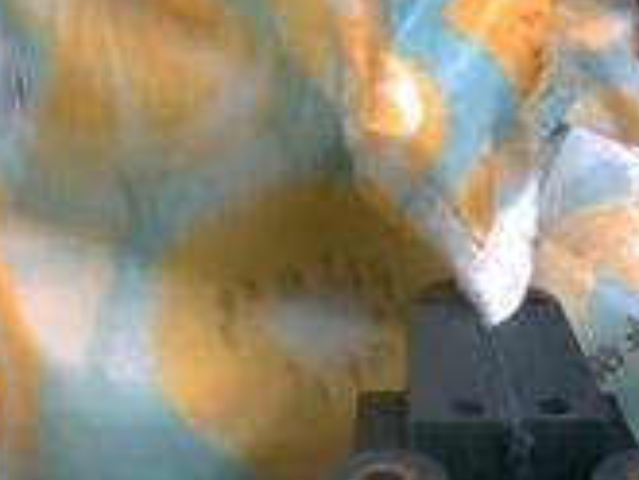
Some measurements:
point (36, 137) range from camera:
122 mm.
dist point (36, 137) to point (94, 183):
10 mm.
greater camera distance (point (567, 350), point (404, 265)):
Point (404, 265).
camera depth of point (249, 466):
118 mm.
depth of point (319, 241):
127 mm.
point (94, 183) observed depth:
124 mm.
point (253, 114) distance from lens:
120 mm.
